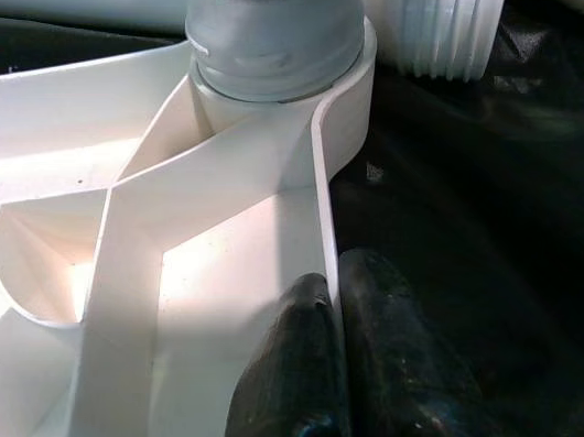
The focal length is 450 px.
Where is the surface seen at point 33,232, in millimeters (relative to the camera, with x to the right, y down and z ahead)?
(-82, 5, 140)

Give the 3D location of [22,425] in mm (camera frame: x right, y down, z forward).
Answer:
(-74, 57, 119)

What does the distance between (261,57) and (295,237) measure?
0.055 m

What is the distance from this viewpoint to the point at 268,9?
101 millimetres

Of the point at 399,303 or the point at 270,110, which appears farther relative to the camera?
the point at 270,110

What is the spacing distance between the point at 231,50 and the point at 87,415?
90 mm

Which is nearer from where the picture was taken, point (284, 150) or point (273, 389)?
point (273, 389)

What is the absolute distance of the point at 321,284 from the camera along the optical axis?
8.0cm

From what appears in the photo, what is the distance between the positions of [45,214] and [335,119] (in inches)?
3.65

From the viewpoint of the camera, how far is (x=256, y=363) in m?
0.068

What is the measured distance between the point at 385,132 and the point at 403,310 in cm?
9.6

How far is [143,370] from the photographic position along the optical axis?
0.121 m

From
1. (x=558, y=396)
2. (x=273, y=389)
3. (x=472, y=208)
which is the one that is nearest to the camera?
(x=273, y=389)

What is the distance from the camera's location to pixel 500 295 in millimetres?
115

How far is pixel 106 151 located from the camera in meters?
0.179

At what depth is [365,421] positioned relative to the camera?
0.059 m

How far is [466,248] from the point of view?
0.410 ft

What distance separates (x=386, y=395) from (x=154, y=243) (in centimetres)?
10.6

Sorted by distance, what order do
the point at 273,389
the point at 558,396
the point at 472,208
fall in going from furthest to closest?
the point at 472,208
the point at 558,396
the point at 273,389

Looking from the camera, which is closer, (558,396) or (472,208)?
(558,396)

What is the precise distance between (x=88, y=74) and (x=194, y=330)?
0.100m

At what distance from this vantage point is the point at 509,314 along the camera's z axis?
0.112m

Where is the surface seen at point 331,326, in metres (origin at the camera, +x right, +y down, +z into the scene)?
(0.006, 0.017, 0.069)
